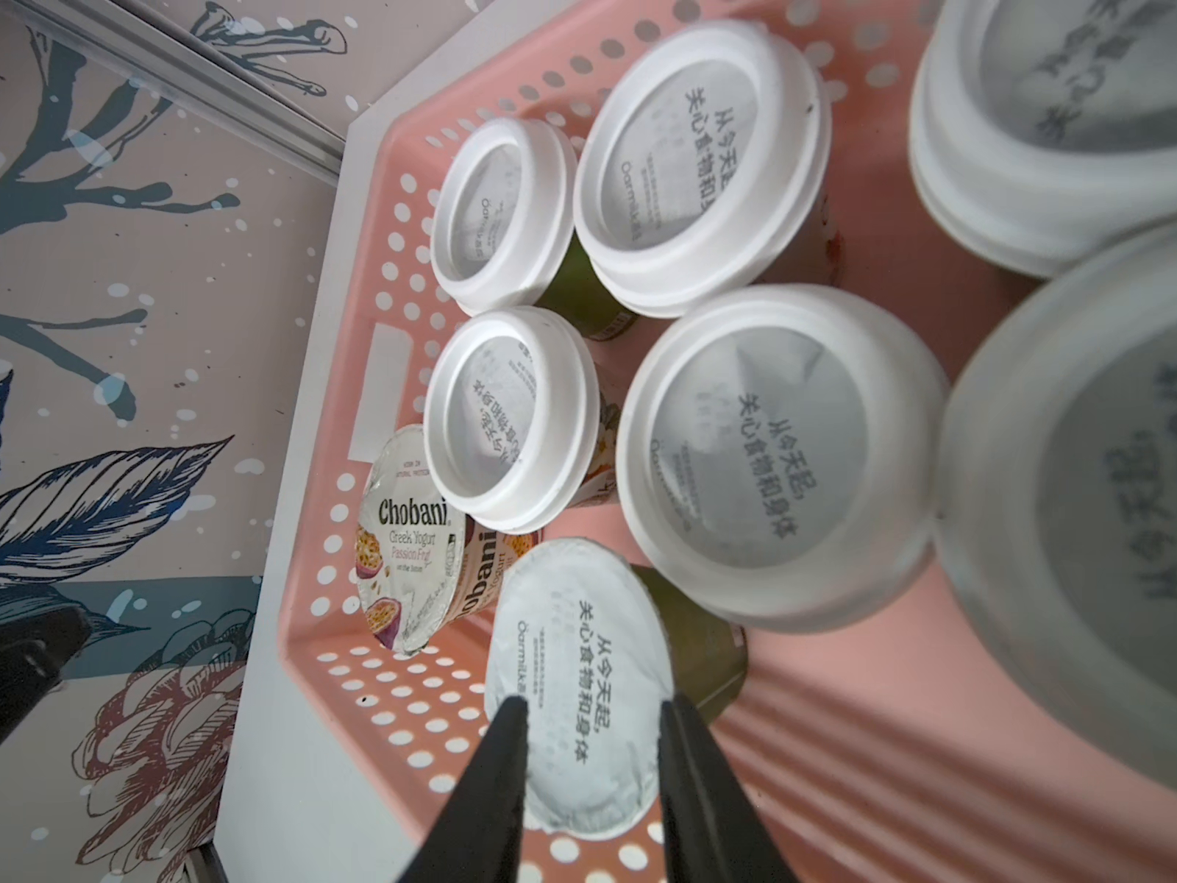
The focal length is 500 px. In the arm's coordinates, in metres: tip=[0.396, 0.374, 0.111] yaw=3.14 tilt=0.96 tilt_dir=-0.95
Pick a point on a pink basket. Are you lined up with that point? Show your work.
Pink basket: at (399, 706)
Going straight down, the gripper lands at: (619, 711)
Error right in the image ≈ -0.127 m
Error up in the image ≈ -0.021 m
Image right, in the arm's axes = (cos(yaw), sin(yaw)) = (cos(3.14), sin(3.14)) = (-1.000, 0.002)
Image up, in the arm's axes = (-sin(yaw), cos(yaw)) = (-0.002, -1.000)
Move = error right × image right + error up × image up = -0.127 × (-1.000, 0.002) + (-0.021) × (-0.002, -1.000) = (0.127, 0.021) m
New position = tip + move = (0.396, 0.374) + (0.127, 0.021) = (0.523, 0.395) m
Length of the move = √(0.127² + 0.021²) = 0.129 m
Lined up (within 0.02 m)? 0.129 ≥ 0.02, so no
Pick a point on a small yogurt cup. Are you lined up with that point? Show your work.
Small yogurt cup: at (521, 402)
Going straight down, the gripper lands at: (619, 711)
Error right in the image ≈ -0.047 m
Error up in the image ≈ 0.075 m
Image right, in the arm's axes = (cos(yaw), sin(yaw)) = (cos(3.14), sin(3.14)) = (-1.000, 0.002)
Image up, in the arm's axes = (-sin(yaw), cos(yaw)) = (-0.002, -1.000)
Move = error right × image right + error up × image up = -0.047 × (-1.000, 0.002) + 0.075 × (-0.002, -1.000) = (0.047, -0.075) m
New position = tip + move = (0.396, 0.374) + (0.047, -0.075) = (0.443, 0.299) m
Length of the move = √(0.047² + (-0.075)²) = 0.089 m
Lined up (within 0.02 m)? 0.089 ≥ 0.02, so no
